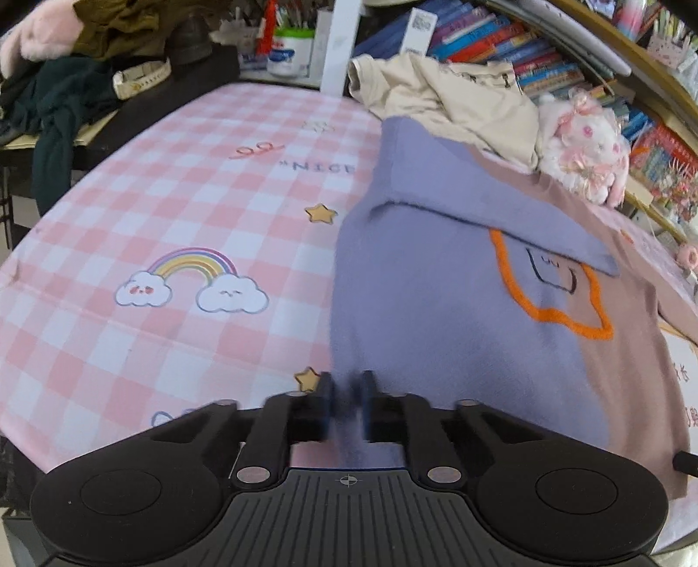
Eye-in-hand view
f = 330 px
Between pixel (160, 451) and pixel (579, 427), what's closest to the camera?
Pretty sure it's pixel (160, 451).
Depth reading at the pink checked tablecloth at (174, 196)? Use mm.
It's 243 millimetres away.
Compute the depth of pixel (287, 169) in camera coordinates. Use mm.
Roughly 294 millimetres.
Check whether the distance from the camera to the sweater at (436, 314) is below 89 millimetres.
no
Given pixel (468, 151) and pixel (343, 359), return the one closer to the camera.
Pixel (343, 359) is closer to the camera.
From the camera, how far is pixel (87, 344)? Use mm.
151 millimetres, roughly.
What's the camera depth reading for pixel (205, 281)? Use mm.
I'd estimate 197 millimetres.
